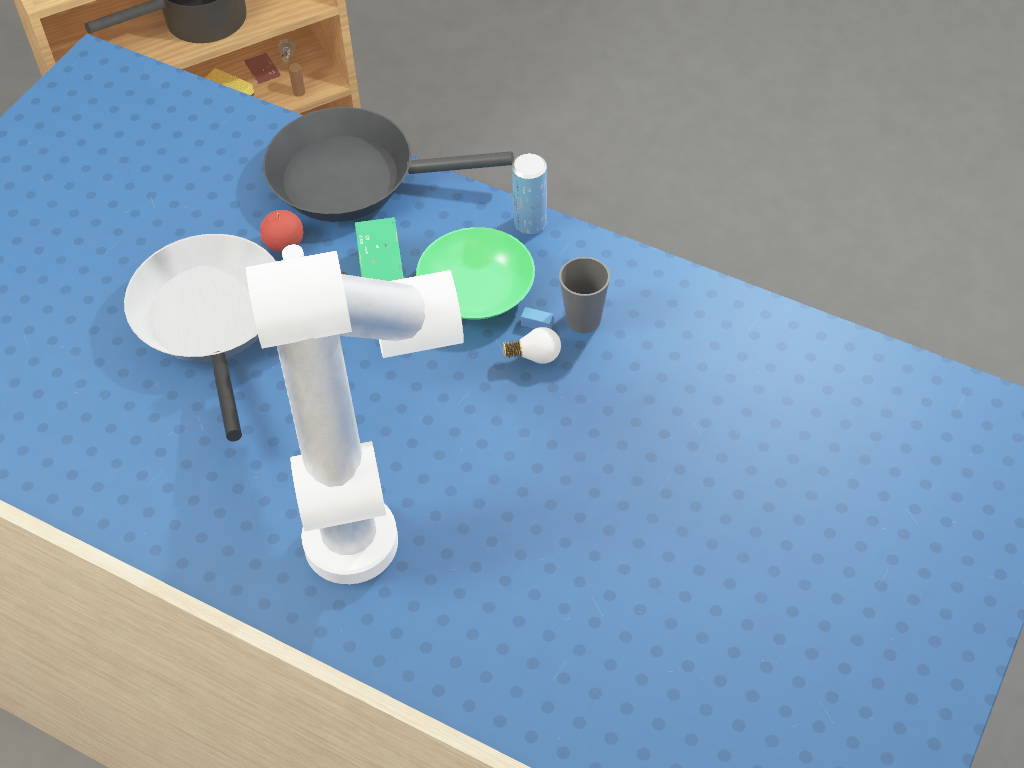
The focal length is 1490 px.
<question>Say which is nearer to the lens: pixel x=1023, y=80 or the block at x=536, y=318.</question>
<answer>The block at x=536, y=318.</answer>
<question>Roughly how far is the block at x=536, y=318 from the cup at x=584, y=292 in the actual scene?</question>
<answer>0.08 meters.</answer>
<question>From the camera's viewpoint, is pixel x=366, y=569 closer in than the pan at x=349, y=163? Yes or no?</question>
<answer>Yes.</answer>
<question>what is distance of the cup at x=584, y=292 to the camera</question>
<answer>2.25 meters.</answer>
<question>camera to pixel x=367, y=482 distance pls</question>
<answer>1.87 meters.</answer>
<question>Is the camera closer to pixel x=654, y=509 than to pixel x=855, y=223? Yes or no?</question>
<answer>Yes.</answer>
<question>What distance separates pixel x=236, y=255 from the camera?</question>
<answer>2.32 meters.</answer>
